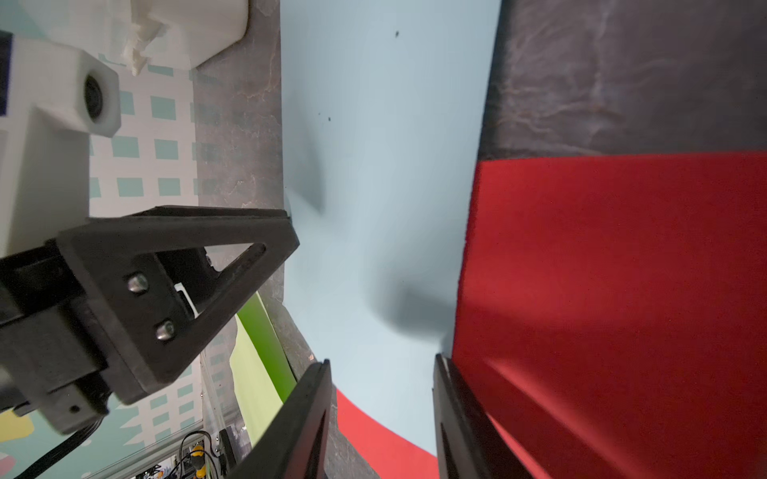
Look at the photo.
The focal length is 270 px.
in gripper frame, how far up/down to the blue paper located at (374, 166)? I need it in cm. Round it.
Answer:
6 centimetres up.
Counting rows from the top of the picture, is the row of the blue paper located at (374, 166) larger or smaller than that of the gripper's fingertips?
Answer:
Smaller.
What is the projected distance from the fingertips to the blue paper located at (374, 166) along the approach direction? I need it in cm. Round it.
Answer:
About 5 centimetres.
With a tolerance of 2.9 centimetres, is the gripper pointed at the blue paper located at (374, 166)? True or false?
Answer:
False.
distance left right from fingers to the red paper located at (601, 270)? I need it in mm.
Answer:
54 millimetres right.
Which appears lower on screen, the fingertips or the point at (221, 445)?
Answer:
The point at (221, 445).
